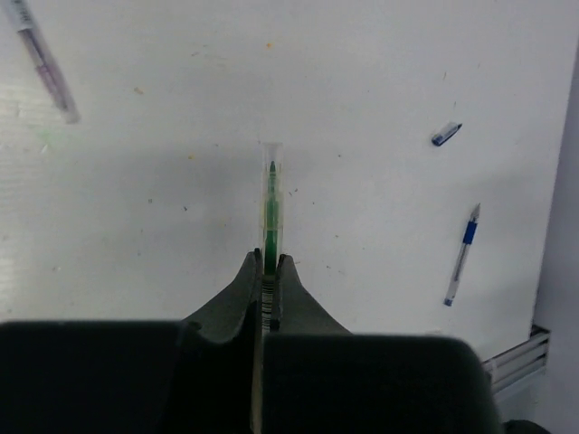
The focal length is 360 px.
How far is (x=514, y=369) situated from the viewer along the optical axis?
0.594 m

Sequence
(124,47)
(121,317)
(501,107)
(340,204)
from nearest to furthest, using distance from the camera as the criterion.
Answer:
(124,47) < (121,317) < (340,204) < (501,107)

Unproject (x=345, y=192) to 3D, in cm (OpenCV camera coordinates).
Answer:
(5.5, -2.6, 34.4)

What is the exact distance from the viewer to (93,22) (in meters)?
0.218

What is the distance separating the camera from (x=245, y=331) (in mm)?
72

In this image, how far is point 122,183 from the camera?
0.801 ft

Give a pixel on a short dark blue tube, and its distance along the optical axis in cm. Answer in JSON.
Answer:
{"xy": [446, 133], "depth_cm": 40.1}

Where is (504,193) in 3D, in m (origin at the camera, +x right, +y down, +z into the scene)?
(0.298, -0.035, 0.484)

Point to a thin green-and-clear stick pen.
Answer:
(270,203)

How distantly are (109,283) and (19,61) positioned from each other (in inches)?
5.86

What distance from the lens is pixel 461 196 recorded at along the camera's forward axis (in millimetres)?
438

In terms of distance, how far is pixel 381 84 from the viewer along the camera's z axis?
0.341m

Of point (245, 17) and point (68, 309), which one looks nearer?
point (68, 309)

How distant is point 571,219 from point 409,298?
380 mm

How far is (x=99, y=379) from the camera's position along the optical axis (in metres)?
0.032

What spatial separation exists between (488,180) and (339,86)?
266 mm

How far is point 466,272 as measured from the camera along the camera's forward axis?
474 mm

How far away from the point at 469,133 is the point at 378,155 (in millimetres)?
149

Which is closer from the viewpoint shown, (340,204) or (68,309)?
(68,309)
